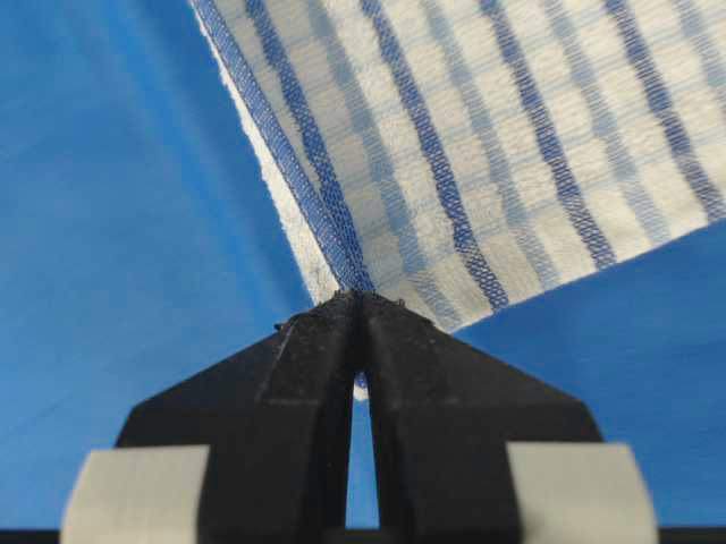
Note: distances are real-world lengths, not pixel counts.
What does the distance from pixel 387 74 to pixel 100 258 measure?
0.104 metres

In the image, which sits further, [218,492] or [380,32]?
[380,32]

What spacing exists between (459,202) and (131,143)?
10.0 centimetres

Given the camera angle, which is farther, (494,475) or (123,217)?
(123,217)

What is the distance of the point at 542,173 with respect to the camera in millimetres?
197

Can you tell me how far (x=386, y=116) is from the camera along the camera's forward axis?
8.10 inches

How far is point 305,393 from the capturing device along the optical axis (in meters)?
0.091

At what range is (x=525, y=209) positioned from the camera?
19.8 cm

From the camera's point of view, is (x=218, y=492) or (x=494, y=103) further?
(x=494, y=103)

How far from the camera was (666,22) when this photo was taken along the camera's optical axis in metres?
0.187

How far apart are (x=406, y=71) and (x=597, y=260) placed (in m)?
0.072

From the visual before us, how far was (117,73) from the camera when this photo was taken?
220mm

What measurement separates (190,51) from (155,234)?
54 millimetres

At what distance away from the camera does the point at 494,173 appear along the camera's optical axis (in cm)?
20.0

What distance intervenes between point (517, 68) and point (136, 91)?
11.1 centimetres

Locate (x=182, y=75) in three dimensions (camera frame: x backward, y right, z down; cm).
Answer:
(-21.4, -5.1, -6.0)

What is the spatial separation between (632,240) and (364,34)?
3.59 inches

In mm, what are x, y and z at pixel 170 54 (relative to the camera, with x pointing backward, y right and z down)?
(-214, -54, -66)

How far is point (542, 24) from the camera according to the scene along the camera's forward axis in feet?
0.636

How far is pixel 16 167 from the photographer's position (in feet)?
0.764

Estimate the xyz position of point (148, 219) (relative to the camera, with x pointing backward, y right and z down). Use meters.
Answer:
(-0.223, -0.064, -0.019)
